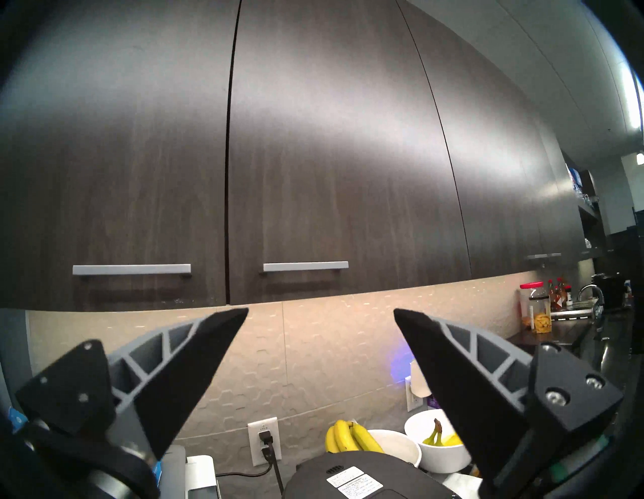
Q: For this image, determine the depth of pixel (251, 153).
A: about 305 millimeters
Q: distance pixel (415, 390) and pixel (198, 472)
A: about 644 millimeters
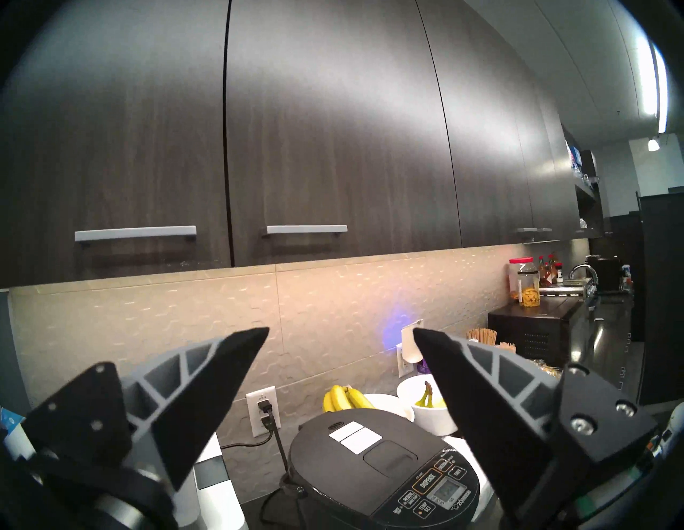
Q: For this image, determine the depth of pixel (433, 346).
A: about 102 millimeters
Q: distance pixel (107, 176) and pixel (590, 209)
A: about 3434 millimeters
